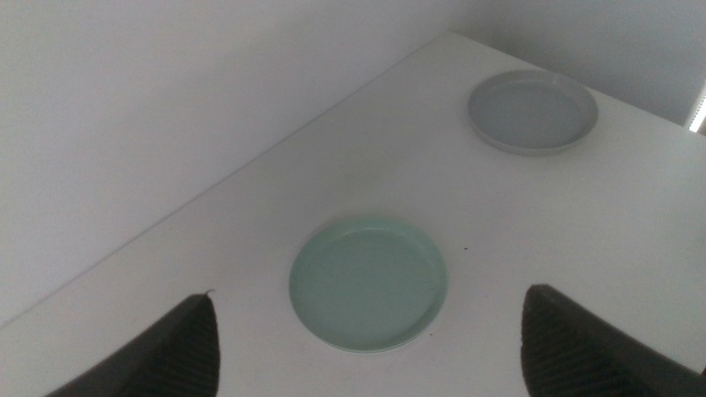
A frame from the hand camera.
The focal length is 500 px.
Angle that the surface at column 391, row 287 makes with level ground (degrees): 2°
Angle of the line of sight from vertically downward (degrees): 42°
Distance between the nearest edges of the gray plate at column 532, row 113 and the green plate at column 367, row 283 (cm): 18 cm
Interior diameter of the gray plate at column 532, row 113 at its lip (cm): 16 cm
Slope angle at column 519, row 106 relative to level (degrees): 2°
